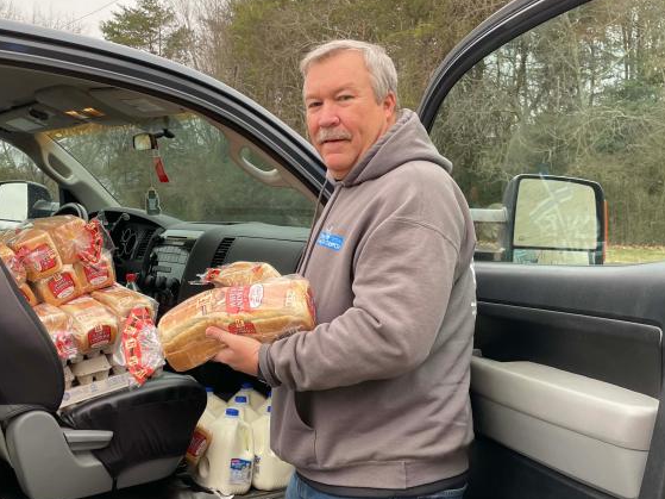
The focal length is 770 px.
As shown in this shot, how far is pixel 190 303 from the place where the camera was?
1690 mm

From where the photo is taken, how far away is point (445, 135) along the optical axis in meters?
2.49

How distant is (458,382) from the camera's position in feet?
5.35

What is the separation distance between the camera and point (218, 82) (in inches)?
91.9

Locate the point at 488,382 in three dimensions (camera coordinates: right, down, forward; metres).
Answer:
(0.37, 0.32, 1.86)

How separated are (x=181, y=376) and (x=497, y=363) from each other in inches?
40.9

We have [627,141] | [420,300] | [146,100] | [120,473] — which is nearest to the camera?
[420,300]

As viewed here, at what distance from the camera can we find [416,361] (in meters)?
1.47

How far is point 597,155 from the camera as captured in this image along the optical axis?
1938 millimetres

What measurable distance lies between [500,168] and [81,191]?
248 centimetres

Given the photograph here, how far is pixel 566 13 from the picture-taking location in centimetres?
196

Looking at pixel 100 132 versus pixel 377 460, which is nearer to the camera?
pixel 377 460

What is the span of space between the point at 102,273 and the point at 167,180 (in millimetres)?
1038

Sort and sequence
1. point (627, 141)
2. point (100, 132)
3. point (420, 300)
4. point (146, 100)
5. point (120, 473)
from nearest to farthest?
1. point (420, 300)
2. point (627, 141)
3. point (120, 473)
4. point (146, 100)
5. point (100, 132)

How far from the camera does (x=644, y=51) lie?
5.93 feet

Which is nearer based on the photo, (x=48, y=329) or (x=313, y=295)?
(x=313, y=295)

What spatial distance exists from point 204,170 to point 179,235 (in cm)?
52

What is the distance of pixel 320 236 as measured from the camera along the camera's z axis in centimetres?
174

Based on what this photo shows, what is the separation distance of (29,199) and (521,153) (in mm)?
2620

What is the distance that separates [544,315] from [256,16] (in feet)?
61.4

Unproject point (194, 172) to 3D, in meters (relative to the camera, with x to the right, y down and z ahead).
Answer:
(-0.63, -0.35, 3.46)

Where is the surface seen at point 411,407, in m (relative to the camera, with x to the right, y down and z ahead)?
(0.16, 0.32, 1.58)

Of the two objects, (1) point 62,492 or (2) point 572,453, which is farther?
(1) point 62,492
